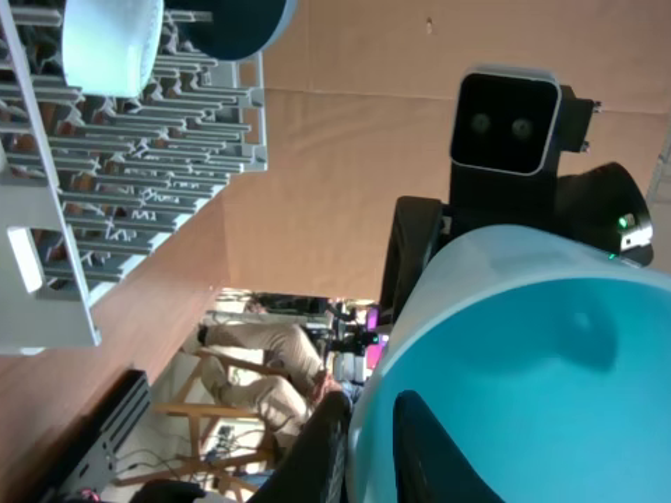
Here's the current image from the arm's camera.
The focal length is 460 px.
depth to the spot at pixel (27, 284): 37.1 centimeters.
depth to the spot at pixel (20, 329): 39.2 centimeters.
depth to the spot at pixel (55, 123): 44.2 centimeters.
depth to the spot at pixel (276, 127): 81.3 centimeters.
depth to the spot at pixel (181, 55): 62.5 centimeters.
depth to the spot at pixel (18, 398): 45.0 centimeters.
